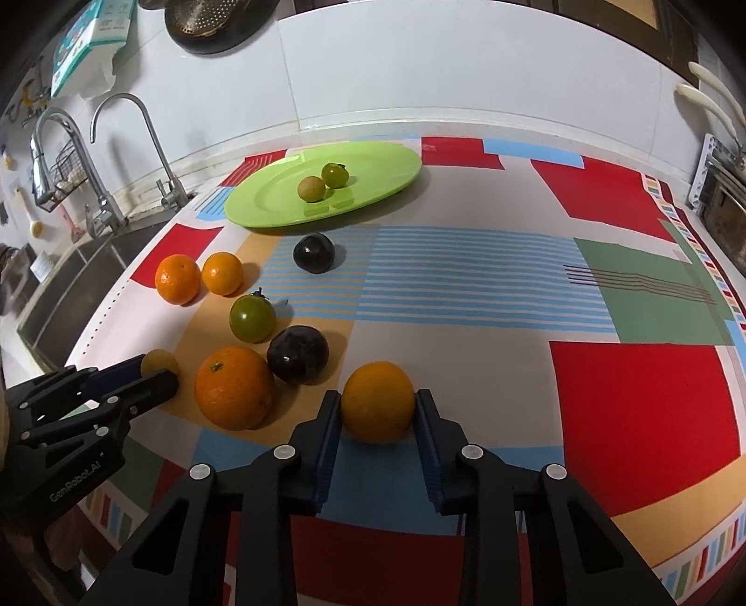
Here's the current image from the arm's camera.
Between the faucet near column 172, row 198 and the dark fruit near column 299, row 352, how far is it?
43.9cm
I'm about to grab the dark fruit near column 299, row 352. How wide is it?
2.9cm
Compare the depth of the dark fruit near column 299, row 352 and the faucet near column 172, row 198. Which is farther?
The faucet
